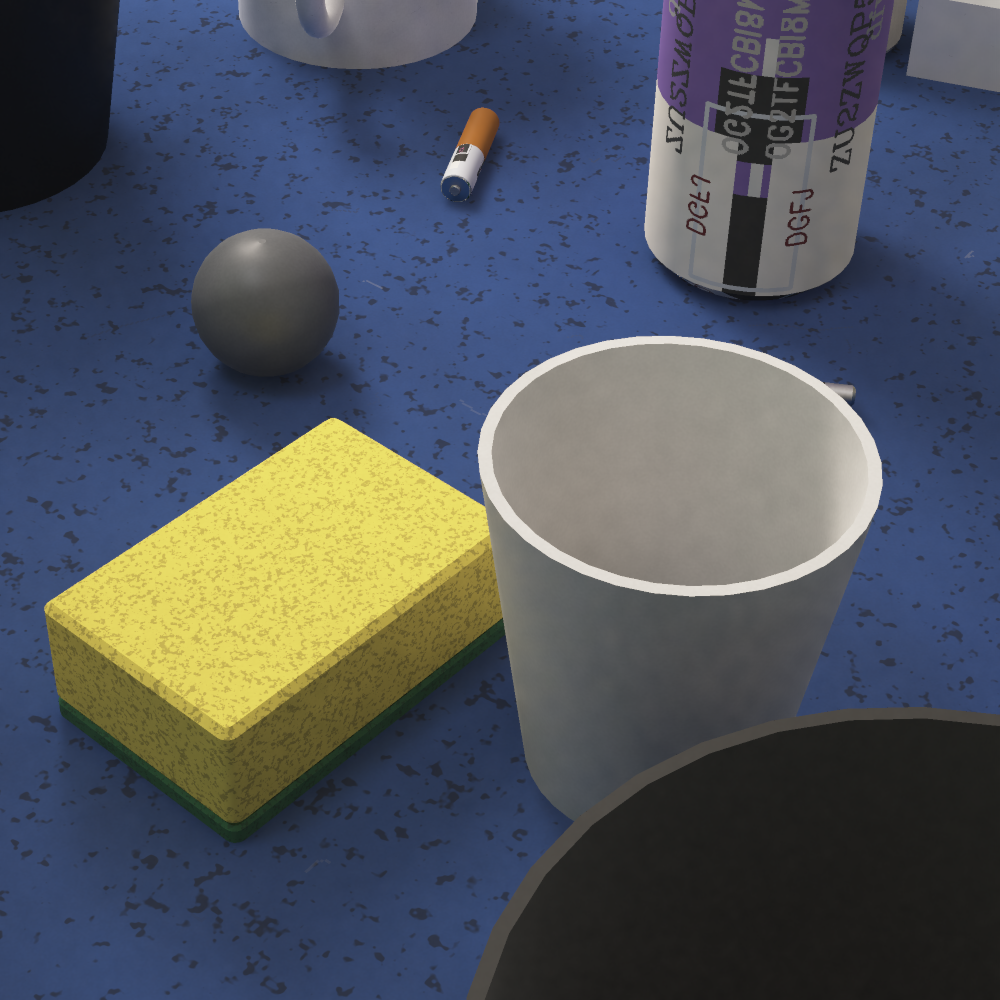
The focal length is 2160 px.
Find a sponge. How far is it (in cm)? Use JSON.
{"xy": [277, 626], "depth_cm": 50.2}
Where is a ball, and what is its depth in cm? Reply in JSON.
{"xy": [265, 302], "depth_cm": 60.4}
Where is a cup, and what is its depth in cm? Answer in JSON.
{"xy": [672, 509], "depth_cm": 52.1}
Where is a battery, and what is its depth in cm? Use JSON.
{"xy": [470, 155], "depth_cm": 71.0}
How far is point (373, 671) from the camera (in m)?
0.51
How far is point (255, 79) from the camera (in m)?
0.76
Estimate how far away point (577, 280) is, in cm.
67.5
